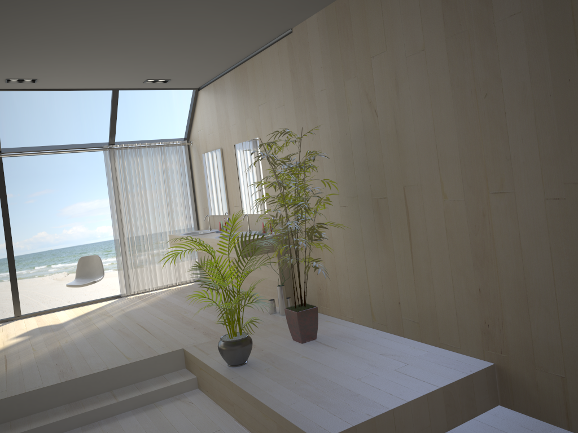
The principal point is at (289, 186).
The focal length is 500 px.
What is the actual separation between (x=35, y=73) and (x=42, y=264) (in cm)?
1209

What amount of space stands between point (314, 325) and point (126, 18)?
2.89 m

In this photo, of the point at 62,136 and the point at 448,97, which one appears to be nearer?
the point at 448,97

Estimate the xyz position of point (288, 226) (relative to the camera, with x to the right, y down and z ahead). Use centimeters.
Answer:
(0, 30, 372)

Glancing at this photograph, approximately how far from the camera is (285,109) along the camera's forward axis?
16.5ft

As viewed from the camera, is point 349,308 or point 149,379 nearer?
point 149,379

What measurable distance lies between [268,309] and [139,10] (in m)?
3.15

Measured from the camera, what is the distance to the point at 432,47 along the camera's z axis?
333 cm

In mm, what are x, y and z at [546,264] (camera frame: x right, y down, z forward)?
(1440, 438, 2799)

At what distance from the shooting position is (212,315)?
5283mm

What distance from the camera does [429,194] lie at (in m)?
3.49

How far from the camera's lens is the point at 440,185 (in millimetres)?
3396

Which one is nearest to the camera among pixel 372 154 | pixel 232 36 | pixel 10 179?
pixel 372 154

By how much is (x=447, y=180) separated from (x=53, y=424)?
3.20m

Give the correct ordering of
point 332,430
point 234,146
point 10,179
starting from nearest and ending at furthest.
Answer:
point 332,430, point 234,146, point 10,179

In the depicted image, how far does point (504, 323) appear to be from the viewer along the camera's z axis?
3074 mm

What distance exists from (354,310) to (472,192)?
1.71m

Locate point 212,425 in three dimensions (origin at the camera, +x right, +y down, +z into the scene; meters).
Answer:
(-0.51, 1.60, 3.35)

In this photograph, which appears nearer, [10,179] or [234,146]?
[234,146]

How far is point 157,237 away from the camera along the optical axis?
23.2 ft

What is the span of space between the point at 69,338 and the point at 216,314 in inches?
58.3

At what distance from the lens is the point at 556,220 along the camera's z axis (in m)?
2.72

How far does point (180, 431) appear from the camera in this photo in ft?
10.9
